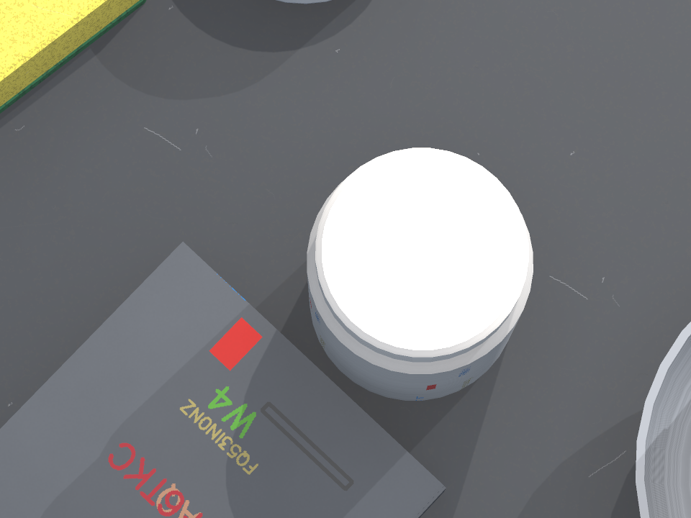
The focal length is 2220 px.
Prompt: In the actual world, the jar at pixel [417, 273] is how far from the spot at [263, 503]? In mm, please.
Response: 115 mm

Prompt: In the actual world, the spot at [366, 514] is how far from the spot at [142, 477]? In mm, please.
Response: 80 mm

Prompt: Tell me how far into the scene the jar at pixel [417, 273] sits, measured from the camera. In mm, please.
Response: 713 mm

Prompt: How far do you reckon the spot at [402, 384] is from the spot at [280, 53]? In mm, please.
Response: 145 mm

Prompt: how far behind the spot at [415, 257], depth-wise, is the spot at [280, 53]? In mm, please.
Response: 111 mm

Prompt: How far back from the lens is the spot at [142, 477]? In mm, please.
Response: 778 mm

